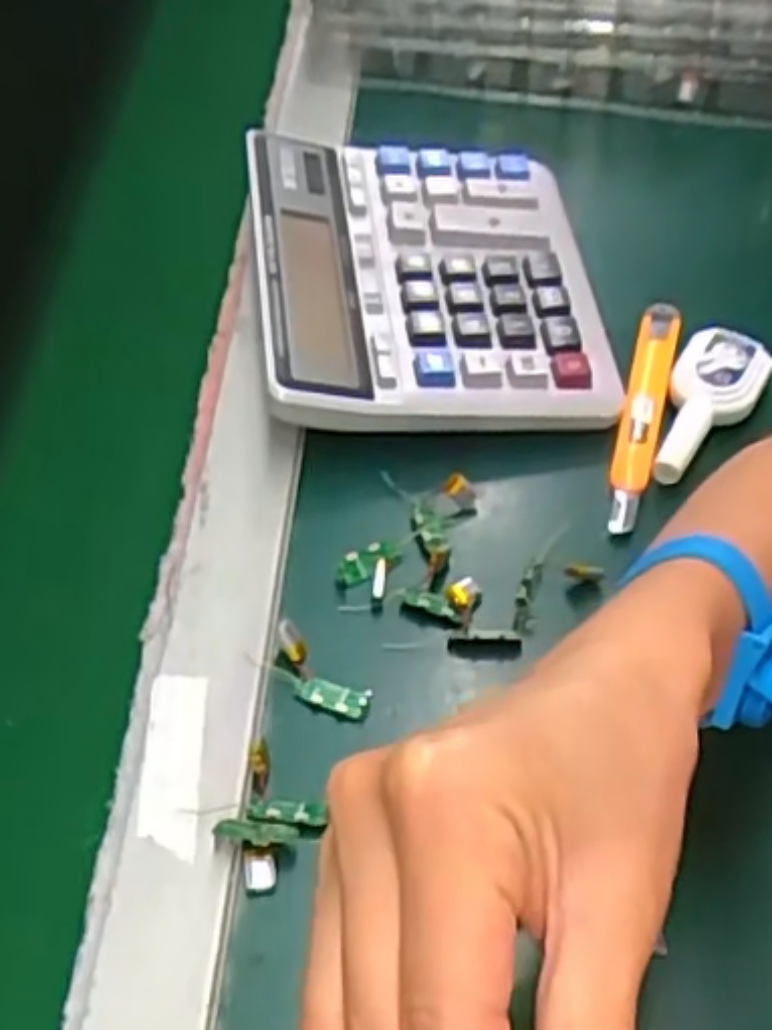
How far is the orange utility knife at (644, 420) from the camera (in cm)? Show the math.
Opposite edges: (664, 304), (616, 538)
True size across the line of sight ≈ 10.9 cm
Size in pixels = √((664 − 616)² + (538 − 304)²) = 239 px
Focal length ≈ 1160 px
Depth = focal length × true size / size in pixels = 1160 × 10.9 / 239 = 52.9 cm
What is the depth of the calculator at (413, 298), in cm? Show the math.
Opposite edges: (256, 294), (594, 294)
True size across the line of sight ≈ 15.8 cm
Size in pixels = 594 − 256 = 338 px
Depth = focal length × true size / size in pixels = 1160 × 15.8 / 338 = 54.2 cm
